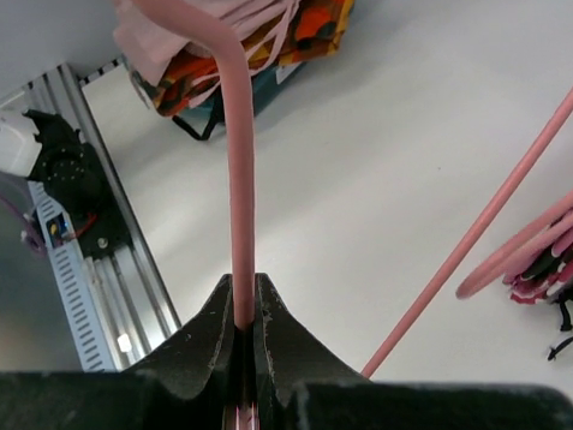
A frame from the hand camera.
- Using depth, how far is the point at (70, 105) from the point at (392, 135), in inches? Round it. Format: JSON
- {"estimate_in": 21}
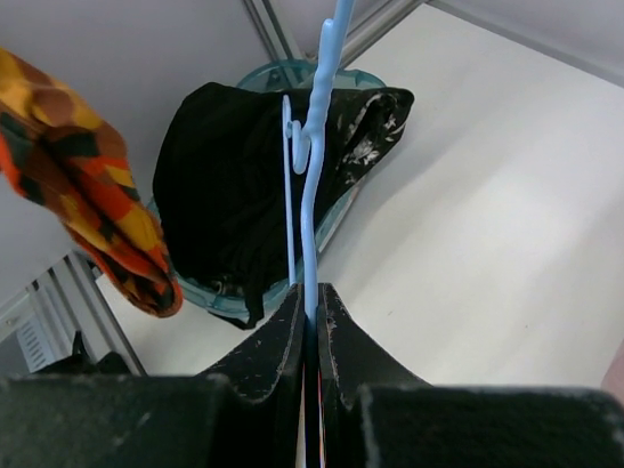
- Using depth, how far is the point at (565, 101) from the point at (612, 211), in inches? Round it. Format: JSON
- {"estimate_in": 7}
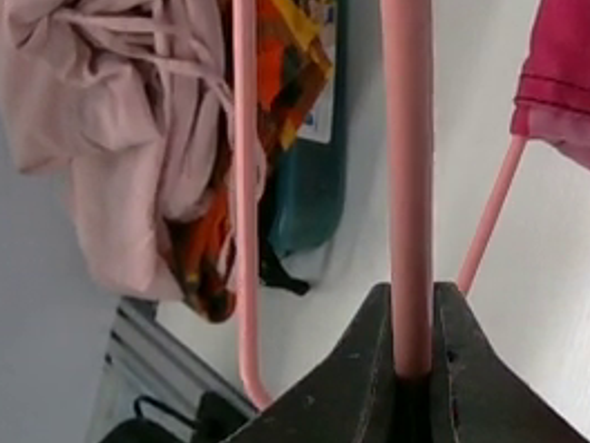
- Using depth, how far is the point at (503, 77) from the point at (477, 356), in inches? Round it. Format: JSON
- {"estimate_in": 22}
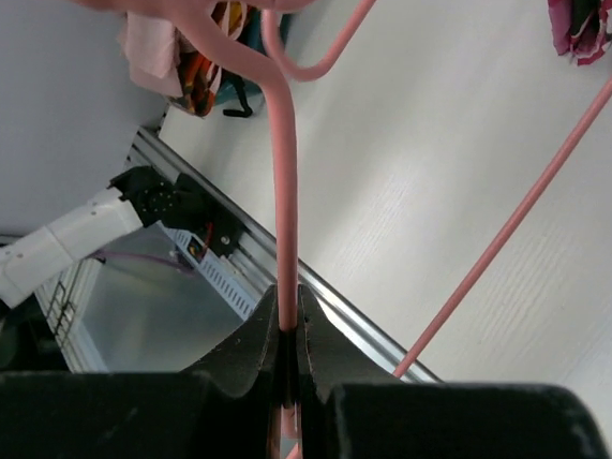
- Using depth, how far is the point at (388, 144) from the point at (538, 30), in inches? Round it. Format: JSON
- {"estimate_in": 7}
